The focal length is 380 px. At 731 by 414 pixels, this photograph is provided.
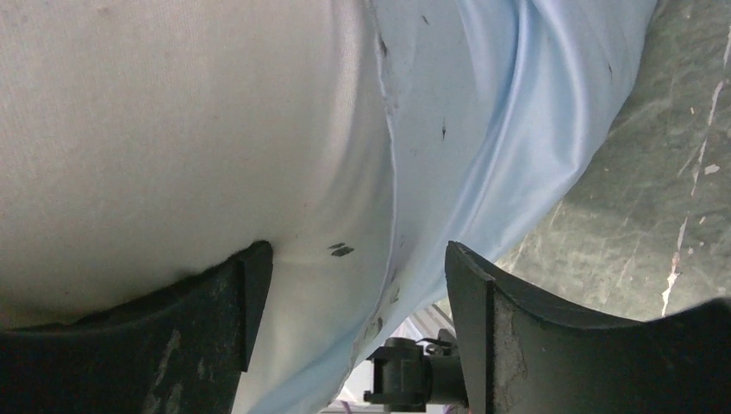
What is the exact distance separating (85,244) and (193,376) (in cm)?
3.9

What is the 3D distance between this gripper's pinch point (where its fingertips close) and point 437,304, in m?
0.55

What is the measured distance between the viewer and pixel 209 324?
0.09 m

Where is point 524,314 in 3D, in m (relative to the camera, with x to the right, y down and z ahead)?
(0.031, 0.022, 0.075)

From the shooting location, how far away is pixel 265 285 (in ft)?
0.44

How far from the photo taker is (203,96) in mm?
88

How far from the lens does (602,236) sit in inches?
13.55

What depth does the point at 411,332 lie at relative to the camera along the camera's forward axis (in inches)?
28.83

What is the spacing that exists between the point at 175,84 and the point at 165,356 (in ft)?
0.19

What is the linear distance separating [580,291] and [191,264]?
365 mm

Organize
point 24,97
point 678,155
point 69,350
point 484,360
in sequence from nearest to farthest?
point 69,350 → point 24,97 → point 484,360 → point 678,155

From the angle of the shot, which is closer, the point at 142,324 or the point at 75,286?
the point at 142,324

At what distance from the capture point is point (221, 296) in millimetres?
100

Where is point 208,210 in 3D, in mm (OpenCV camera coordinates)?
(-45, 1, 102)

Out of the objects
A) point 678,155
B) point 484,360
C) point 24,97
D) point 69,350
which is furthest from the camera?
point 678,155

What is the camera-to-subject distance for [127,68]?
0.256ft

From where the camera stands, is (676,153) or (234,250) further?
(676,153)

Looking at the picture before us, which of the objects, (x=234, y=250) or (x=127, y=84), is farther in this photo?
(x=234, y=250)

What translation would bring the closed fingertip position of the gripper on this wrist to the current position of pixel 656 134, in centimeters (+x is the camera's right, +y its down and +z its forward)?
(24.2, -7.8, 15.8)

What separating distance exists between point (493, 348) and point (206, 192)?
0.08 m

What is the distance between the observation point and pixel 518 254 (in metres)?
0.46

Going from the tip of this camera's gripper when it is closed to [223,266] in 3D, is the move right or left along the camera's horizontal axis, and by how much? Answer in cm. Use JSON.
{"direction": "left", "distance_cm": 3.8}

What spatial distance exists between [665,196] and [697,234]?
0.126 feet

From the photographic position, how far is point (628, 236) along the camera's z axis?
31.9 cm

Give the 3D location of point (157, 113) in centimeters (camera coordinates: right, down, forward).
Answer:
(-4.9, -2.1, 8.4)

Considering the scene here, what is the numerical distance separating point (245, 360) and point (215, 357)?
0.02 meters

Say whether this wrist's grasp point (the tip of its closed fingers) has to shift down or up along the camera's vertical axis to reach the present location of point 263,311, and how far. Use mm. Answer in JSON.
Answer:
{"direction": "down", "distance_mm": 21}
